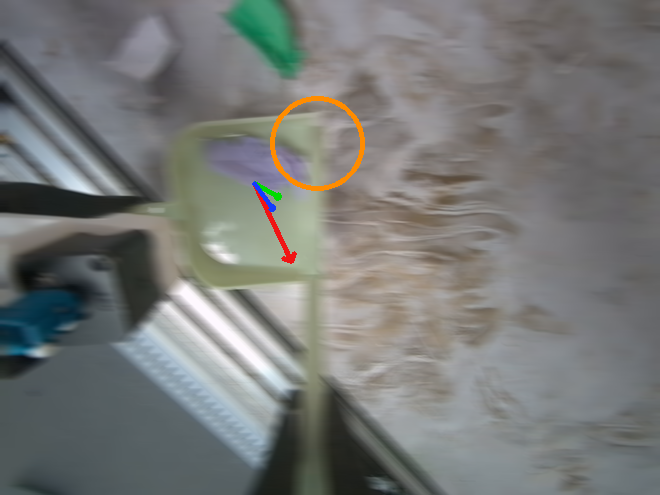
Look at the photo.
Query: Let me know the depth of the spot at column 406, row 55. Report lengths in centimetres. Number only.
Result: 20.8
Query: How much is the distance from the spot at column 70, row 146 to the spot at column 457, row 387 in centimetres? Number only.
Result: 41.8
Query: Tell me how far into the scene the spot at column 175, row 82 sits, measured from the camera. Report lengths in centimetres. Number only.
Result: 20.8
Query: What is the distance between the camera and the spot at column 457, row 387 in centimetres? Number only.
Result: 30.0
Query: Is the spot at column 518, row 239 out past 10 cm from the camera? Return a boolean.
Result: True
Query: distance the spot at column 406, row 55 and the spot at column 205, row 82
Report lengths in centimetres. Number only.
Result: 15.4
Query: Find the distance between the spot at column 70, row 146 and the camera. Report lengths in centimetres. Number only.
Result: 21.8
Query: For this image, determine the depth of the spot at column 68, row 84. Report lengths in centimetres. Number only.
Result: 20.5
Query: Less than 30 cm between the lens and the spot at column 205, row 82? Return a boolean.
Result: True
